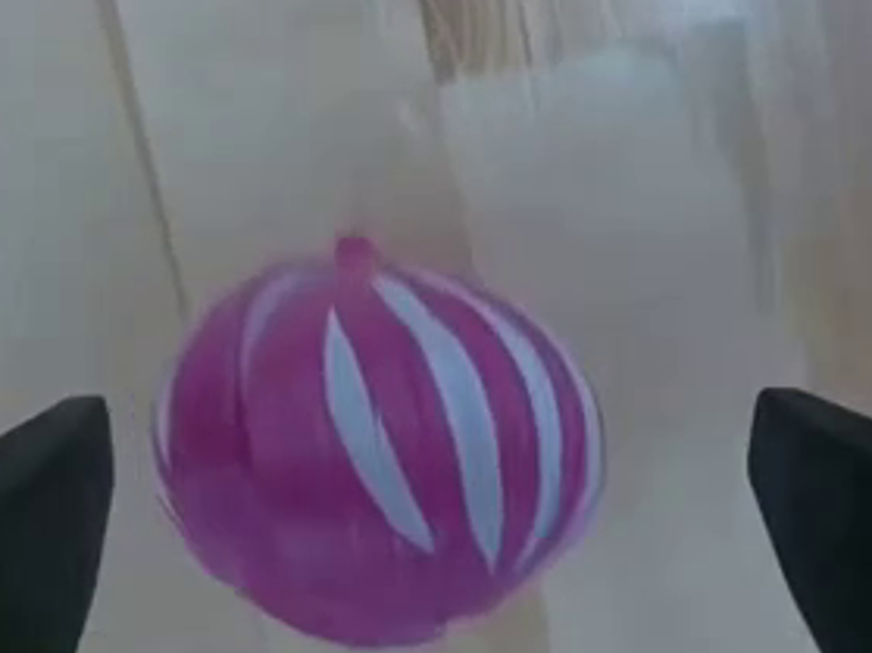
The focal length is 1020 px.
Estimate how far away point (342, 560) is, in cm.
10.5
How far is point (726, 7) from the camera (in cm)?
14.3
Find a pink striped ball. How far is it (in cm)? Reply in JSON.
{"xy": [379, 448], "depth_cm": 10.5}
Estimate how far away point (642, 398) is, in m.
0.149
